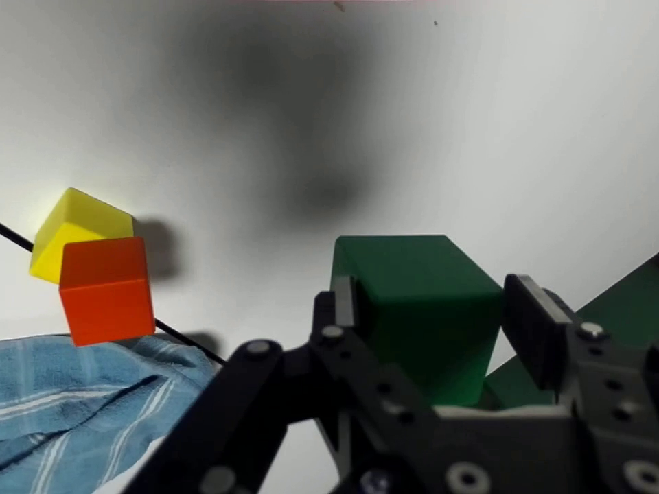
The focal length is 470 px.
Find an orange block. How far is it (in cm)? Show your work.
Pixel: (103, 278)
Opposite edges: (98, 240), (111, 340)
Size in pixels = √((111 − 98)² + (340 − 240)²) = 101 px
True size ≈ 6.8 cm
Depth = focal length × true size / size in pixels = 470 × 6.8 / 101 = 31.6 cm
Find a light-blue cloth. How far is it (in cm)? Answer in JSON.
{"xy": [58, 410], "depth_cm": 40.1}
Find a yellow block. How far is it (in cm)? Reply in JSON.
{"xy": [85, 220], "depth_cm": 32.5}
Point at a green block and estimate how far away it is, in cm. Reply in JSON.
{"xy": [432, 302], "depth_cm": 15.5}
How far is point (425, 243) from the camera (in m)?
0.194
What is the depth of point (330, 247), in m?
0.471
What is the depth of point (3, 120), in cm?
30.8
